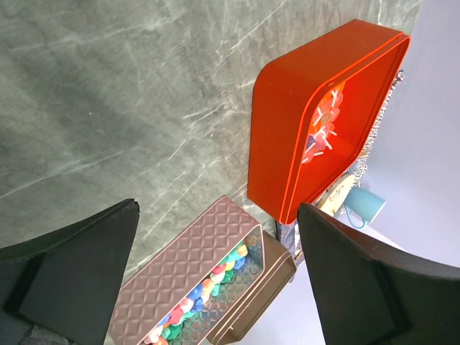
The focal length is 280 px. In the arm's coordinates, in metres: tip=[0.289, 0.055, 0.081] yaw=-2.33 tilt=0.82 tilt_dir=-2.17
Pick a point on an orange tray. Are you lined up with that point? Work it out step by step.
Orange tray: at (361, 54)
Going straight down, the gripper lands at: (139, 146)
Offset right in the picture ~ 0.197 m
Offset up in the picture ~ 0.022 m
Picture right, in the arm's axes = (cos(yaw), sin(yaw)) = (cos(-2.33), sin(-2.33)) = (-0.688, -0.725)
Picture up, in the arm's axes = (-sin(yaw), cos(yaw)) = (0.725, -0.688)
Move = offset right * picture right + offset up * picture up = 0.197 * (-0.688, -0.725) + 0.022 * (0.725, -0.688) = (-0.120, -0.158) m
Goal = tip + move = (0.289, 0.055) + (-0.120, -0.158) = (0.169, -0.103) m
Length of the move = sqrt((-0.120)**2 + (-0.158)**2) = 0.198 m
Lined up (within 0.02 m)? 0.198 >= 0.02, so no
